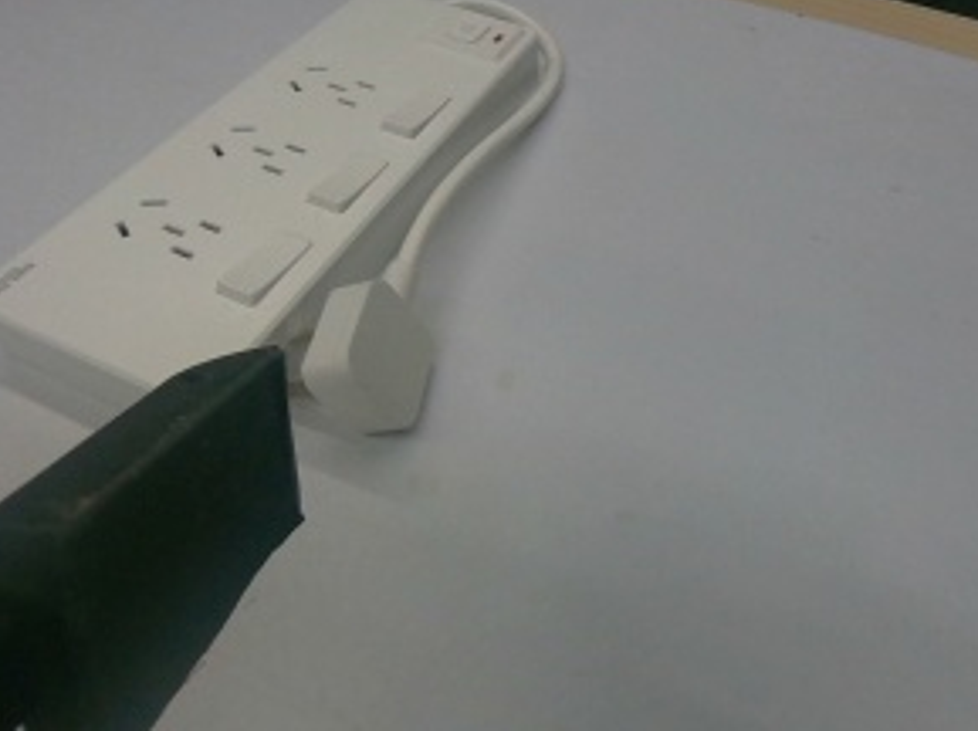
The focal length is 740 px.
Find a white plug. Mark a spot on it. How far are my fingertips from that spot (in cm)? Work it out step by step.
Where the fingertips would meet: at (635, 366), depth ≈ 11.2 cm
White plug: at (367, 367), depth ≈ 20.1 cm
Ahead = object depth − fingertip depth = 20.1 − 11.2 = 8.9 cm
Right of the fingertips ≈ -6.6 cm
Down from the fingertips ≈ 0.5 cm
Straight-line distance = √(ahead² + right² + down²) = √(8.9² + (-6.6)² + 0.5²) = 11.1 cm
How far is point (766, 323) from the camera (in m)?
0.260
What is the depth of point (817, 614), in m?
0.197
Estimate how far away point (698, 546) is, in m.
0.207
